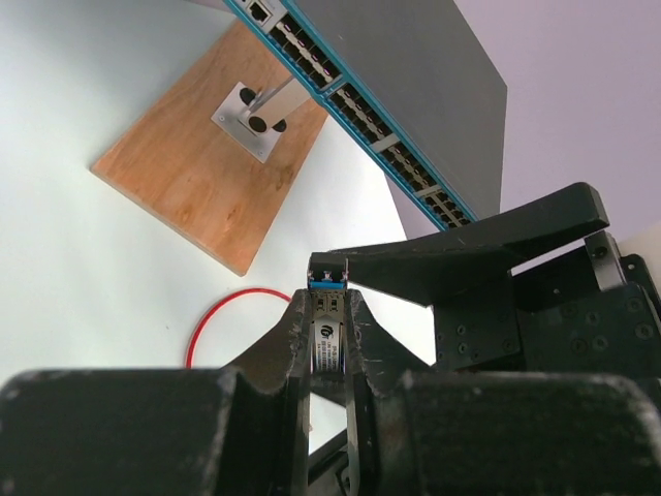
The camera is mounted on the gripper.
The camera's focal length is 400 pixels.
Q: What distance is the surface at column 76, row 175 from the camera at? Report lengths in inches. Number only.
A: 17.7
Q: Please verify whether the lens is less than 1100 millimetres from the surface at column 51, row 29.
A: yes
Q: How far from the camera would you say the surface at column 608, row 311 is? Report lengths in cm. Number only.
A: 16.1
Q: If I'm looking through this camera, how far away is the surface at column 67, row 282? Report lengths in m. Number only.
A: 0.416
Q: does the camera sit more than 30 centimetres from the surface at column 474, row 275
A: no
